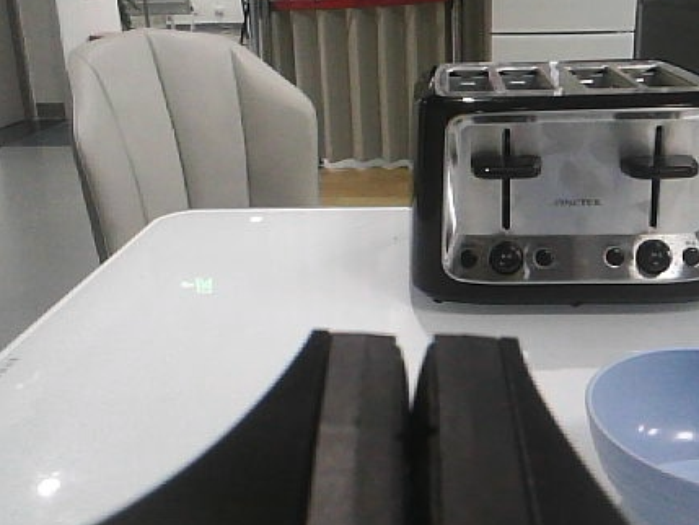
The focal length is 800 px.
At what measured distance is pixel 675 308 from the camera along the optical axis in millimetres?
636

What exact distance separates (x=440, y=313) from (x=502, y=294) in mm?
53

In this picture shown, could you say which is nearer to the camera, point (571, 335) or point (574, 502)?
point (574, 502)

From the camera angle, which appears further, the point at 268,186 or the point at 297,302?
the point at 268,186

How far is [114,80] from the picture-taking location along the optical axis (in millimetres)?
1494

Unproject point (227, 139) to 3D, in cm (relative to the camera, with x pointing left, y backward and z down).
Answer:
(24.9, -164.9, -25.2)

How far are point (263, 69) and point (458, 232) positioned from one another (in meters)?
1.148

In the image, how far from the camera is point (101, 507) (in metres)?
0.452

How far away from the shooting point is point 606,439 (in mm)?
376

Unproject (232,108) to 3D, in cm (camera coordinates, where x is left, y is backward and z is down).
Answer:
(24.0, -165.2, -31.7)

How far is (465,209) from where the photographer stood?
2.058ft

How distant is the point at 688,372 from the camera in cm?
45.2

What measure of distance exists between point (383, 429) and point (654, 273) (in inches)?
22.66

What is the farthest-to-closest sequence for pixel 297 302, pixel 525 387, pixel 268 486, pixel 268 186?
1. pixel 268 186
2. pixel 297 302
3. pixel 525 387
4. pixel 268 486

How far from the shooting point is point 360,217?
0.917 meters

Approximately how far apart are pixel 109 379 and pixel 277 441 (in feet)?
1.742

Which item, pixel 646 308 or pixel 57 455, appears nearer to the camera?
pixel 57 455

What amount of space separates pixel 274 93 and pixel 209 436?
4.084 ft

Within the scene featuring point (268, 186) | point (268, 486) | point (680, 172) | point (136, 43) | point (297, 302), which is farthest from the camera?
point (268, 186)

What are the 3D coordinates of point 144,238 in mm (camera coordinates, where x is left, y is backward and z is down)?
(221, -890, -27)

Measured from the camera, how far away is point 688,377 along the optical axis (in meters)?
0.451

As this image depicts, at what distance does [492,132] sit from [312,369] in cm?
52.6

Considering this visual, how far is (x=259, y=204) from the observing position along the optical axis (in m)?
1.716
